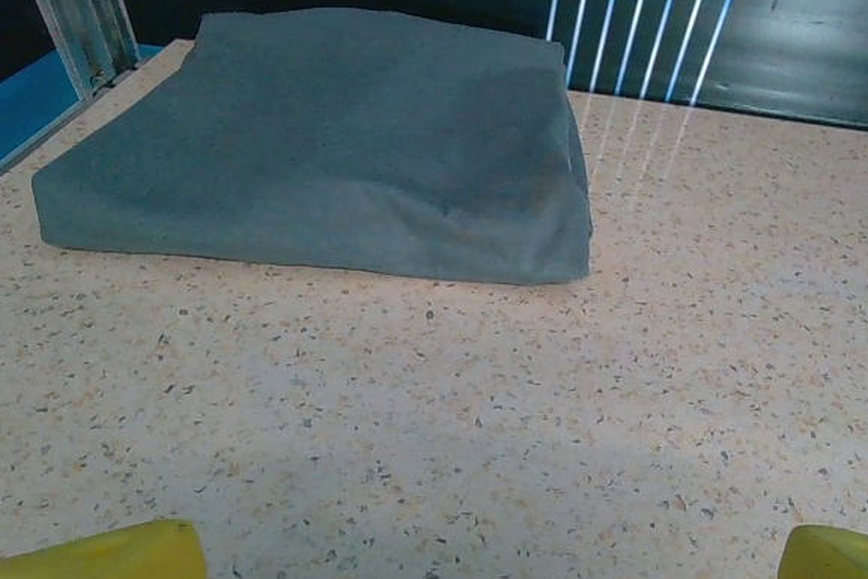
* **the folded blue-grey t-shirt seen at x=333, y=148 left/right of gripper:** Left
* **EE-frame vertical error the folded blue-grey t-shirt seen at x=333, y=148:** Up by 3.0 centimetres
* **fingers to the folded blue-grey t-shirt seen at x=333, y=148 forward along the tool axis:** 20.7 centimetres
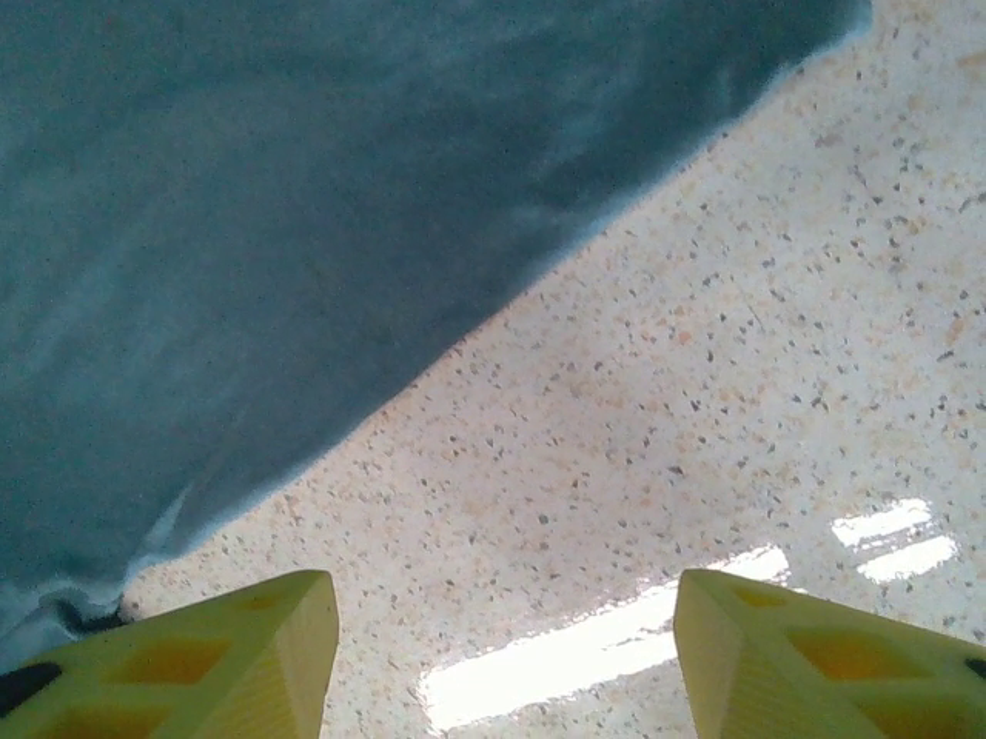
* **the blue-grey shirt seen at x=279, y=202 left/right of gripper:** Left
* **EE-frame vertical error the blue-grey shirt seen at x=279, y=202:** Up by 2.9 centimetres
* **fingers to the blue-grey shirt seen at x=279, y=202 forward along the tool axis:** 17.2 centimetres
